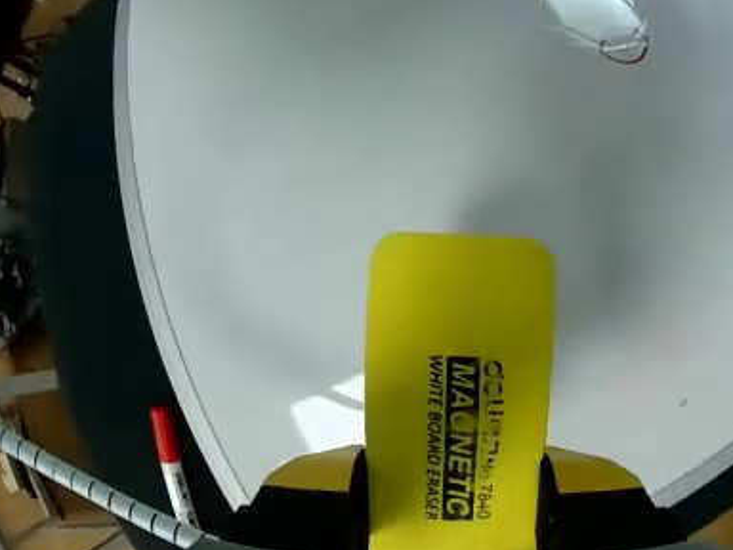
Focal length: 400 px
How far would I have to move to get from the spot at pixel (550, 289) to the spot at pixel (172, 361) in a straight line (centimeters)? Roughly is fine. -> 23 cm
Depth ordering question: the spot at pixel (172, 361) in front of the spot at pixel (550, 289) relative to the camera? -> no
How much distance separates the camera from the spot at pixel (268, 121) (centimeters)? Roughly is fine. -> 23 cm
